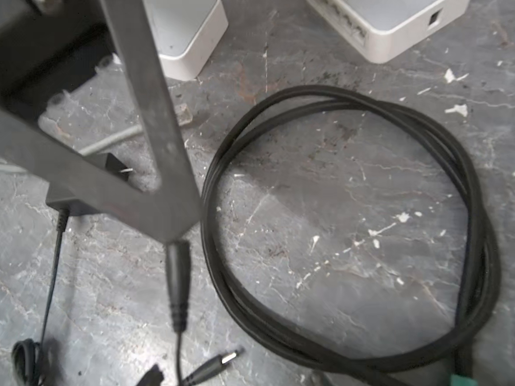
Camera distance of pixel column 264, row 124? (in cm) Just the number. 21.0
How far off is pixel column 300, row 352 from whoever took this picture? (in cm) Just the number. 14.2
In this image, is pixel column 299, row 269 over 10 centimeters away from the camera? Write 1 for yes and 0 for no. 1
